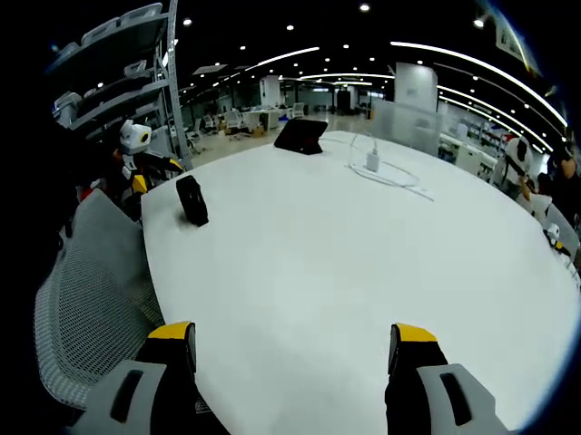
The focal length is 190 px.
Query: I'd like the distance from the camera to pixel <425, 191>. I need it in mm. Roughly is fine. Reply in plain English.
Result: That's 397 millimeters.
Query: I'd like the distance from the camera to pixel <154, 92>. I need it in mm. Roughly is fine. Reply in plain English.
Result: That's 916 millimeters.
Query: I'd like the distance from the camera to pixel <209, 167>. I need it in mm. Roughly is fine. Reply in plain English.
Result: That's 638 millimeters.
Query: I'd like the distance from the camera to pixel <412, 219>. I need it in mm. Roughly is fine. Reply in plain English.
Result: That's 313 millimeters.
Query: I'd like the distance from the camera to pixel <159, 273>. I need it in mm. Roughly is fine. Reply in plain English.
Result: That's 248 millimeters.
